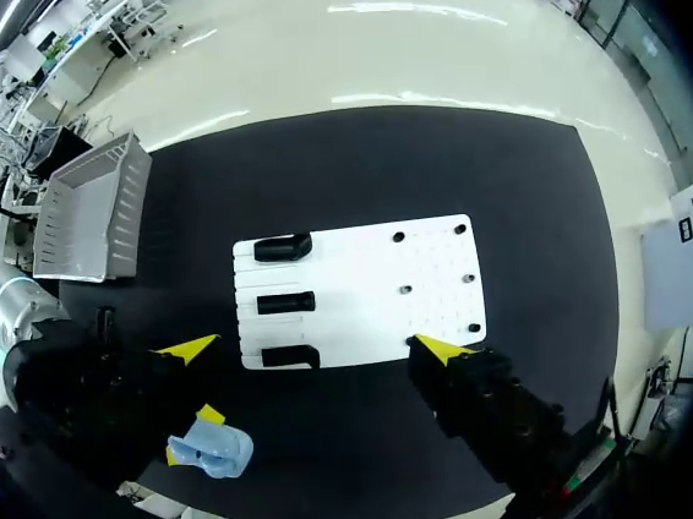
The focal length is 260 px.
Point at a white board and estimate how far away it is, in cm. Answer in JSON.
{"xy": [376, 276], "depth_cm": 28.6}
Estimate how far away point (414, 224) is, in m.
0.293
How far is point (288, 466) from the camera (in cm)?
25.0
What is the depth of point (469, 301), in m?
0.269
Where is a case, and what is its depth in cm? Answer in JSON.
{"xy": [211, 452], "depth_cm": 8.7}
